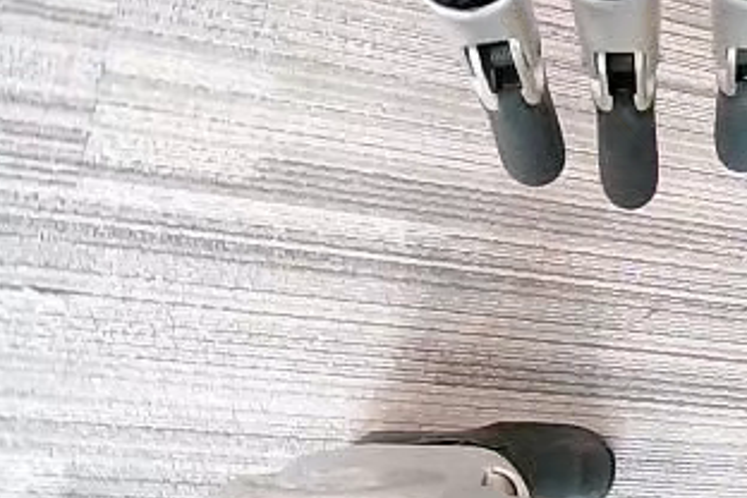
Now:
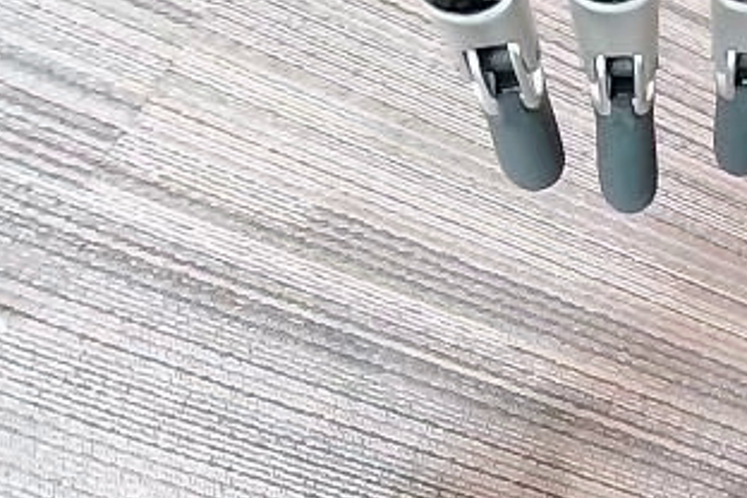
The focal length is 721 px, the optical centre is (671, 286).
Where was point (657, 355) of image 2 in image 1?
[570, 217]
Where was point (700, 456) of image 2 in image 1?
[620, 286]
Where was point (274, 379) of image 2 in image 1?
[277, 298]
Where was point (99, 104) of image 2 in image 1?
[60, 114]
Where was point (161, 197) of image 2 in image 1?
[139, 179]
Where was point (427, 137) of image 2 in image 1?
[332, 78]
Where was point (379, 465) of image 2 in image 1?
[378, 343]
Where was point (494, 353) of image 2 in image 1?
[439, 243]
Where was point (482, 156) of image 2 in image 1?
[383, 84]
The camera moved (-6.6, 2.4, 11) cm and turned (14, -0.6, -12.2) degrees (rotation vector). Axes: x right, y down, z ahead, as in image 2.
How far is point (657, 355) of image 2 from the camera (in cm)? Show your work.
Same point in image 1: (570, 217)
Lens distortion: small
Corrected for the turn = (570, 217) rotated by (-14, 0.6, 12.2) degrees = (575, 374)
Shift in x = 575 - 657 = -82 px
Pixels from centre = 575 - 671 = -96 px
Depth = (focal length * move right - pixels from centre * move ahead) / shift = (721 * (-6.6) - (-96) * 11) / (-82) = (-4758.6 - (-1056)) / (-82) = -3702.6 / (-82) = 45.2 cm
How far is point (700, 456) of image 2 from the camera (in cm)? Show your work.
Same point in image 1: (620, 286)
Lens distortion: small
Corrected for the turn = (620, 286) rotated by (-14, 0.6, 12.2) degrees = (608, 454)
Shift in x = 608 - 700 = -92 px
Pixels from centre = 608 - 671 = -63 px
Depth = (focal length * move right - pixels from centre * move ahead) / shift = (721 * (-6.6) - (-63) * 11) / (-92) = (-4758.6 - (-693)) / (-92) = -4065.6 / (-92) = 44.2 cm
